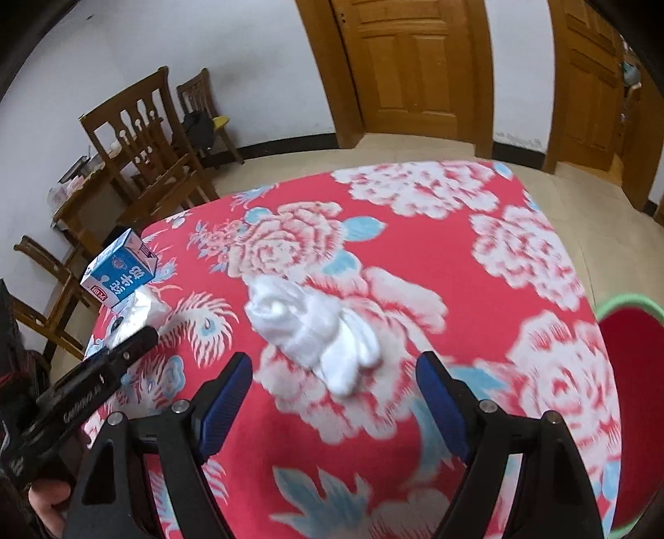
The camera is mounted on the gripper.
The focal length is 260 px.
Seen from the camera, which is farther off, pixel <132, 253> or pixel <525, 176>?
=> Pixel <525, 176>
Which of these two is further from the camera: pixel <234, 394>, pixel <265, 463>?
=> Pixel <265, 463>
Guess how far pixel <458, 400> is from the lens. Give it in cm.
=> ~7.6 cm
